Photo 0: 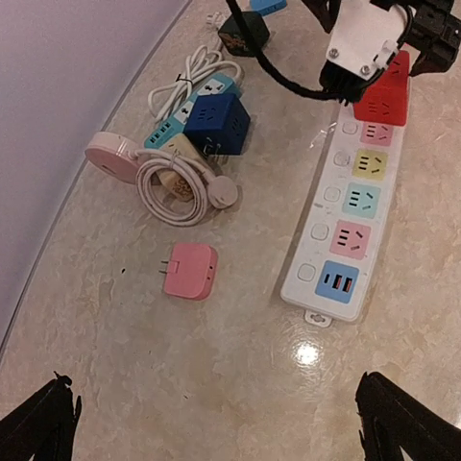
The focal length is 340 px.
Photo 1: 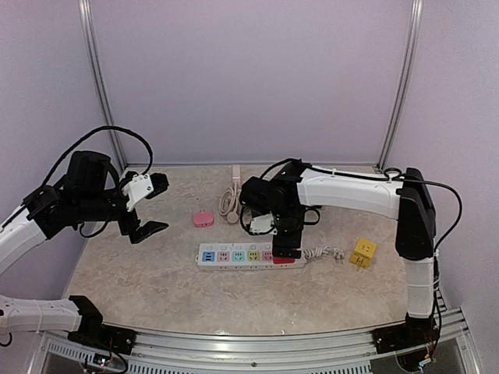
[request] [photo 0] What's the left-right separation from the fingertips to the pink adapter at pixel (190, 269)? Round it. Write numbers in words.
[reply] two centimetres left
